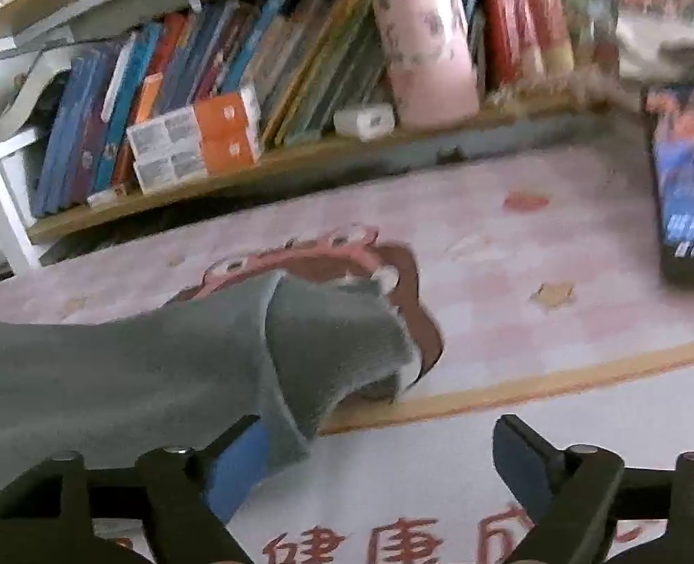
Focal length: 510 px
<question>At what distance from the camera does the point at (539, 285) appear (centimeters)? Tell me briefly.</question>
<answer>Maybe 26.6 cm.</answer>
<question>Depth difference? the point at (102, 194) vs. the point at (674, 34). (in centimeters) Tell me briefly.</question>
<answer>By about 20.6 cm.</answer>
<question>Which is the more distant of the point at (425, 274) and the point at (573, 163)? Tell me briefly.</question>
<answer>The point at (573, 163) is further.</answer>
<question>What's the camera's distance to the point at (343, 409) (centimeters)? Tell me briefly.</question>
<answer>Estimated at 22.3 cm.</answer>
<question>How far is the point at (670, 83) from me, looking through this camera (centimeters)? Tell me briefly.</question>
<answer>Roughly 28.3 cm.</answer>
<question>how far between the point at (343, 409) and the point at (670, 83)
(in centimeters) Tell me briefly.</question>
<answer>~30.0 cm</answer>
